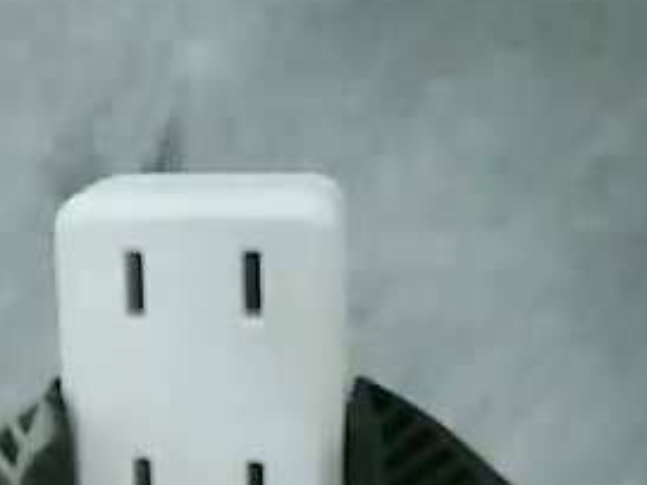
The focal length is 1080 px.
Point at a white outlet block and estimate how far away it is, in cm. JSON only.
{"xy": [199, 378], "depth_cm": 11.9}
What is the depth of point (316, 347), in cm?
11.7
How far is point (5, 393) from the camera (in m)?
0.29
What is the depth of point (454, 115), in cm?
24.7
